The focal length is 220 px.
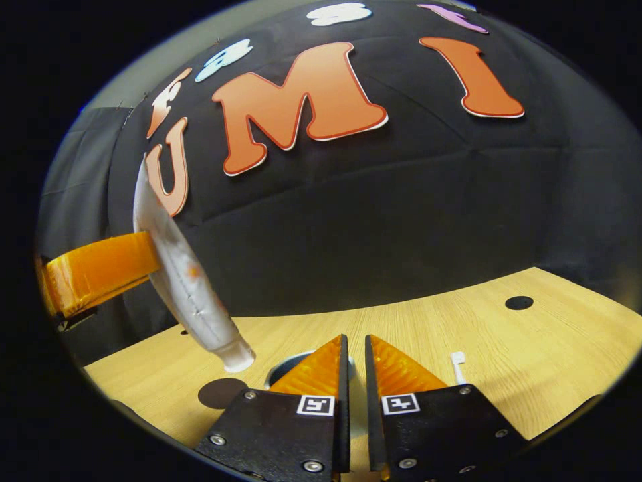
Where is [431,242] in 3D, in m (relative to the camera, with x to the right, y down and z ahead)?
(0.201, 0.001, 0.356)

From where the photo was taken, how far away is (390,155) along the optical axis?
0.34 m

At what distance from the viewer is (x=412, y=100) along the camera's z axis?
0.29 m

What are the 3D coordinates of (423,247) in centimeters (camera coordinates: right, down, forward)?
(18.8, 1.3, 36.3)

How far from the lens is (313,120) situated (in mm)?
351

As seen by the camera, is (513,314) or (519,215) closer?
(513,314)

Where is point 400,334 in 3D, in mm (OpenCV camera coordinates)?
(114, 157, 273)

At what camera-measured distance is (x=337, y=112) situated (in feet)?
1.10

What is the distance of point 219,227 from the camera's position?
18.74 inches

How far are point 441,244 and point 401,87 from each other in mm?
359

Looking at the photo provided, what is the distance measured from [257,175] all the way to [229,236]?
0.18 meters

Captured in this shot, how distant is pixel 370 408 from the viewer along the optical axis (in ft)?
0.19

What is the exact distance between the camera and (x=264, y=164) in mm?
406

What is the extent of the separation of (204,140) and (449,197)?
1.883 feet

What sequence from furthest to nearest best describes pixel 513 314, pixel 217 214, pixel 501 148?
pixel 217 214 > pixel 501 148 > pixel 513 314

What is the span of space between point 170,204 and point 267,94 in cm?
42.5

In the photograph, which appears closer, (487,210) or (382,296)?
(487,210)

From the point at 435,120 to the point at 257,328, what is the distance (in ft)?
1.99

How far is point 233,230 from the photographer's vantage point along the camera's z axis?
0.47 m

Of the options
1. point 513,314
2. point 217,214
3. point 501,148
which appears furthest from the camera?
point 217,214

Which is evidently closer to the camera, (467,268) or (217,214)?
(467,268)

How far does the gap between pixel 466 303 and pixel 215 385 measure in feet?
1.43

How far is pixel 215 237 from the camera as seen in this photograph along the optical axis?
0.49 m
